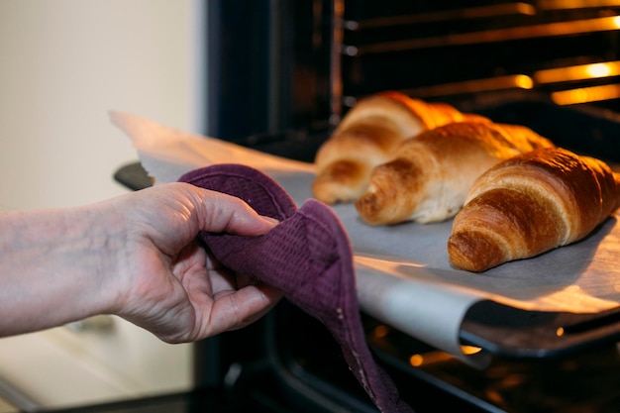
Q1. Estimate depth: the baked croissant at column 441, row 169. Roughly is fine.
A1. roughly 811 millimetres

